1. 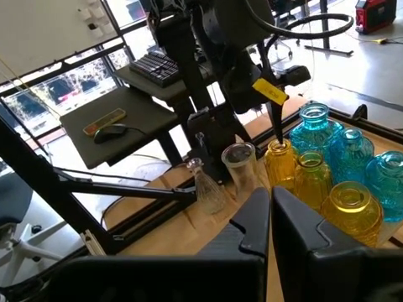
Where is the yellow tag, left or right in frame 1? Right.
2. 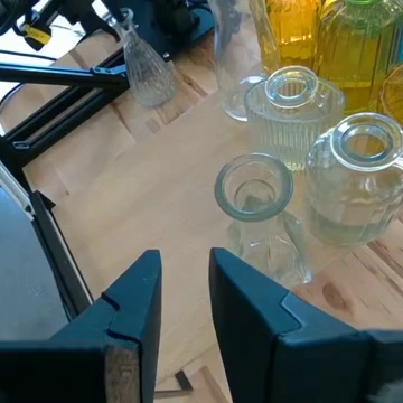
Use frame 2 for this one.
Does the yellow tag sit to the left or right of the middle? Left.
